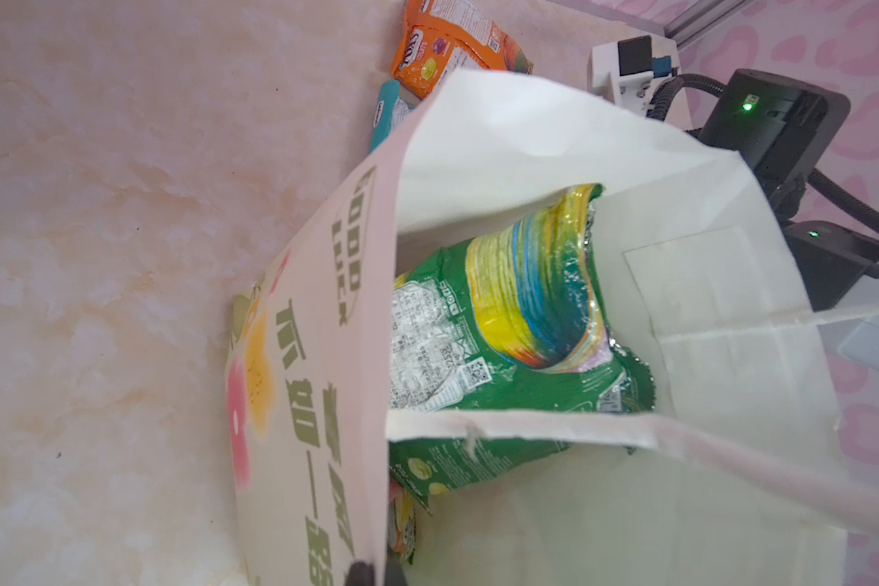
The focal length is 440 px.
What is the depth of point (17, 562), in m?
0.256
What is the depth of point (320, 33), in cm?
38.7
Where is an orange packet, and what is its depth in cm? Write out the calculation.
Pixel: (451, 37)
Endpoints: (410, 91), (482, 13)
Apparent span = sqrt((482 - 410)^2 + (91 - 13)^2) = 106 px
Physical span ≈ 10.6 cm
Distance = focal length * physical span / apparent span = 440 * 10.6 / 106 = 44.0 cm
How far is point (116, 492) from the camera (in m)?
0.281
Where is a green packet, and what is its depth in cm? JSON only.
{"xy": [503, 340], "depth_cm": 19.5}
